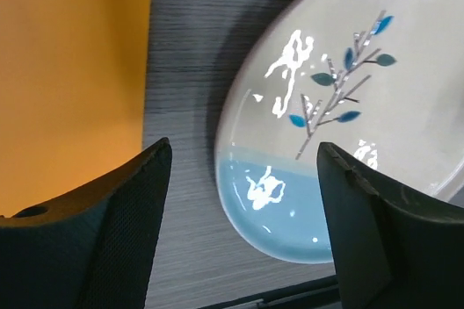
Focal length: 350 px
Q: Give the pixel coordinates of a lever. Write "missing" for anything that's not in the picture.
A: missing
